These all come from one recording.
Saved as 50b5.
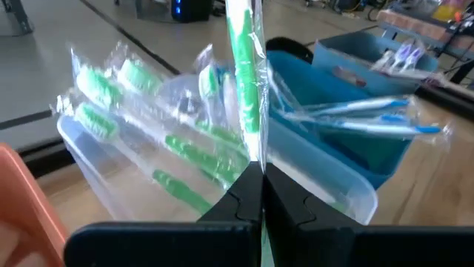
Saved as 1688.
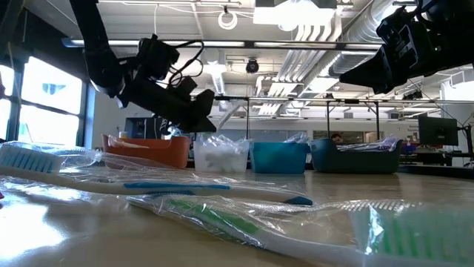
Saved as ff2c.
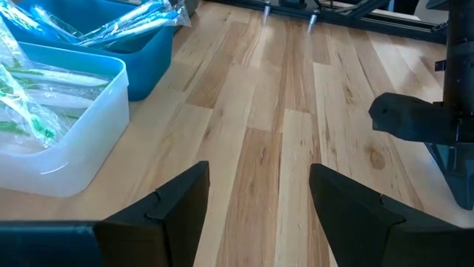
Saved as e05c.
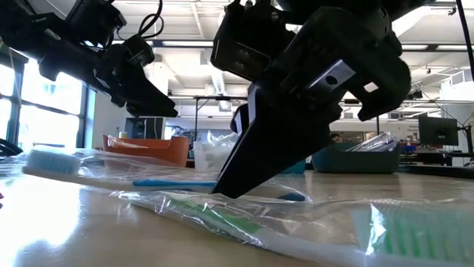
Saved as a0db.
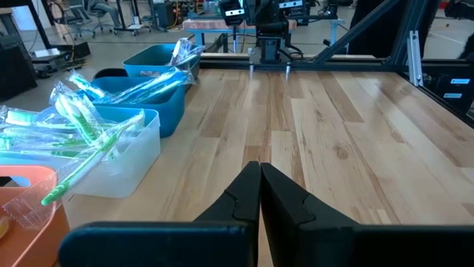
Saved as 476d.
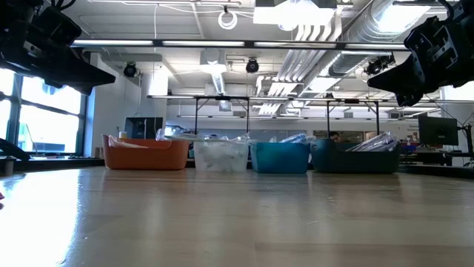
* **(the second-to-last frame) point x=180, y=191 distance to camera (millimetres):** 310
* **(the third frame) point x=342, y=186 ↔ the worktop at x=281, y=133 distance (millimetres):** 204
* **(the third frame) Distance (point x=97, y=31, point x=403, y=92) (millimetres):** 453
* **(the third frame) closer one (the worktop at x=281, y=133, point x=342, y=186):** point x=342, y=186
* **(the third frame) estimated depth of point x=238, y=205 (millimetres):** 213
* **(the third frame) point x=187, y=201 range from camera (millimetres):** 74
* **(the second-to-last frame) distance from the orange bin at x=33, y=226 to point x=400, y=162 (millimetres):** 448
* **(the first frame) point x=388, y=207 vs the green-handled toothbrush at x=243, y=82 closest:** green-handled toothbrush at x=243, y=82
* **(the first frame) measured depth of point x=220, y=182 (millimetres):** 159
